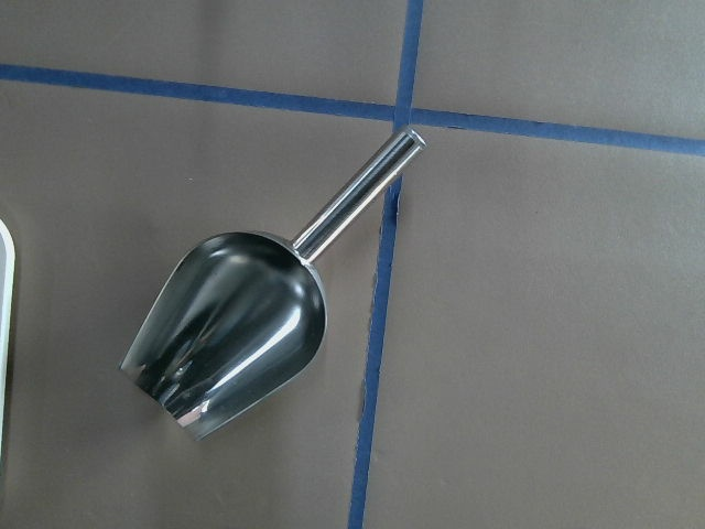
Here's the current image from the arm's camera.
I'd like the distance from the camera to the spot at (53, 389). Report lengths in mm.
345 millimetres

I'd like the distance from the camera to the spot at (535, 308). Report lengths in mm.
343 millimetres

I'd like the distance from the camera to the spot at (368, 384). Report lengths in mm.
346 millimetres

